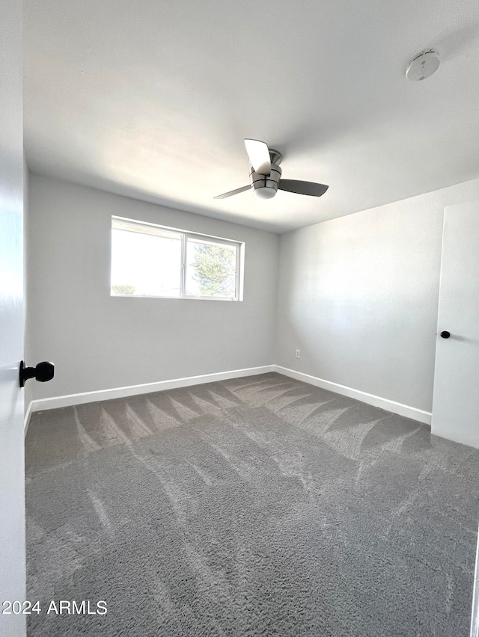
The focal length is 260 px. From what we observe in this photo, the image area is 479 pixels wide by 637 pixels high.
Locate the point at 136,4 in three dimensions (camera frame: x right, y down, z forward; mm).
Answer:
(-426, -1298, 1067)

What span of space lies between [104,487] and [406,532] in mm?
1764

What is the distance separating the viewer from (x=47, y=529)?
1319mm

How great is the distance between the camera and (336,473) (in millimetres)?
1837

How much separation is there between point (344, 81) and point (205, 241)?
8.57ft

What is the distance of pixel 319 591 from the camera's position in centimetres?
108

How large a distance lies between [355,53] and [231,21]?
0.60 m

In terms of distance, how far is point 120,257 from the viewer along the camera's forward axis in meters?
3.14

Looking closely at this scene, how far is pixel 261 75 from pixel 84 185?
228 centimetres

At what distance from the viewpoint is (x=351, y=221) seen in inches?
133

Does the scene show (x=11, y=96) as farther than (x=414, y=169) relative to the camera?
No

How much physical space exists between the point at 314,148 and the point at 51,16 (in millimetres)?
1629

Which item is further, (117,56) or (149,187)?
(149,187)

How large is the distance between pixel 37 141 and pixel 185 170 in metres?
1.13

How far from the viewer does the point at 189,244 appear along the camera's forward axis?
364 centimetres

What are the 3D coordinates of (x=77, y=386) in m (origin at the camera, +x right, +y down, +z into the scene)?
(-1.79, 0.75, 2.86)

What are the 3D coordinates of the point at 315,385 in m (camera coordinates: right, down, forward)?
(1.12, 0.99, 3.81)

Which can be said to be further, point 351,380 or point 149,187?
point 351,380

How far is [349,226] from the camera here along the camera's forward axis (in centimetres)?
339

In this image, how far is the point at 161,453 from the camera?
2.01m

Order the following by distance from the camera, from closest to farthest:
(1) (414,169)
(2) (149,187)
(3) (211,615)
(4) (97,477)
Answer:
(3) (211,615), (4) (97,477), (1) (414,169), (2) (149,187)

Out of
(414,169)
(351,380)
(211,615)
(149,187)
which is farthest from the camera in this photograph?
(351,380)

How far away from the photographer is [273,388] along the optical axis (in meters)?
3.64
